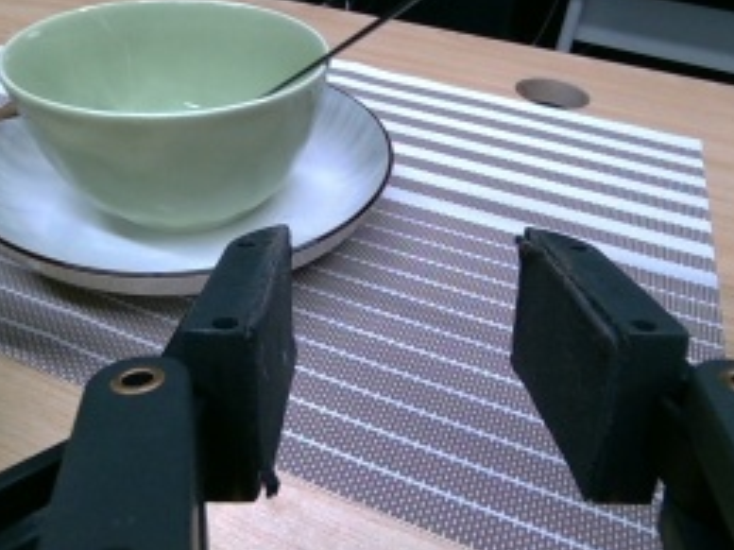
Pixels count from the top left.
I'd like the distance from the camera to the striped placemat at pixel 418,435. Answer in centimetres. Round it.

19cm

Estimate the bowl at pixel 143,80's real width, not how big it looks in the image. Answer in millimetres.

98mm

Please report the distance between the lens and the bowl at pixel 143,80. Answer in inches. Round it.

11in

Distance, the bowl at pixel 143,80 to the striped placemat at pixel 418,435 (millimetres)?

203mm

